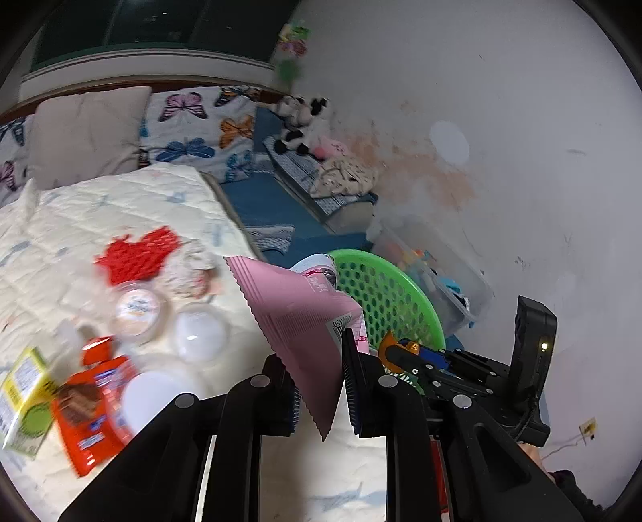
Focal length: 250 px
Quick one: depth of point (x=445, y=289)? Approx. 61.6 cm.
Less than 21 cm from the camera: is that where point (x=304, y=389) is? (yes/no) Yes.
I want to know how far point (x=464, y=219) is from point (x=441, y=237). Approx. 12.4 cm.
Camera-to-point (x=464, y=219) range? Approx. 81.4 cm.
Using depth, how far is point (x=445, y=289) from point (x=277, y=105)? Approx. 122.0 cm.
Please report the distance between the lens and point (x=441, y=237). Approx. 90.0 cm.
